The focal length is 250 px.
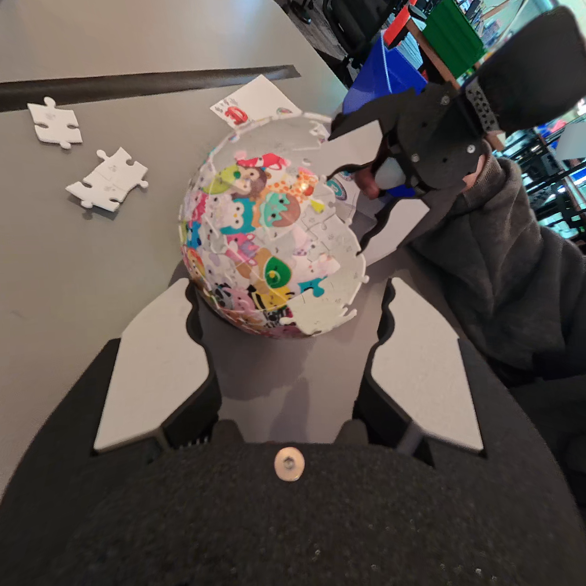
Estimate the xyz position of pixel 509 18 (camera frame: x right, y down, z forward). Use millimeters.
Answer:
(2455, -3109, 2787)

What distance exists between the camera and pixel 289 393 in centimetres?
19.8

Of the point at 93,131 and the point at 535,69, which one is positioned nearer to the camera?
the point at 535,69

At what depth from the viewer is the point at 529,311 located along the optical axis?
33.3 centimetres

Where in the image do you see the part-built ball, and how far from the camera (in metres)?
(269,234), 0.105 metres

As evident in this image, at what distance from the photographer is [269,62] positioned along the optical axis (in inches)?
14.90

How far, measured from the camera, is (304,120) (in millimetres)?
122

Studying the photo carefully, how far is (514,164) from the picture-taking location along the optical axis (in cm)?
29.1

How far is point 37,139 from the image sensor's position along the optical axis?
16.9 centimetres

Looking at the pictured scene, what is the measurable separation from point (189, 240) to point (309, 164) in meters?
0.067

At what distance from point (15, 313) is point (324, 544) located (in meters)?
0.182

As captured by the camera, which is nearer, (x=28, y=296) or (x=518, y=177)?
(x=28, y=296)

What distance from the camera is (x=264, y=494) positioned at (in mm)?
45

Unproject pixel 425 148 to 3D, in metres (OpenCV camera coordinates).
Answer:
(0.102, -0.112, 0.190)

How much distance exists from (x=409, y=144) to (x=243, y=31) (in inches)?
14.61

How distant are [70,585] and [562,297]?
1.592 ft

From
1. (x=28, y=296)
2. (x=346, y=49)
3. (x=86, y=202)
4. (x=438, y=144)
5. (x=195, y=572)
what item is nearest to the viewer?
(x=195, y=572)

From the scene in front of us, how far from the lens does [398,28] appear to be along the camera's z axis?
8.374 ft
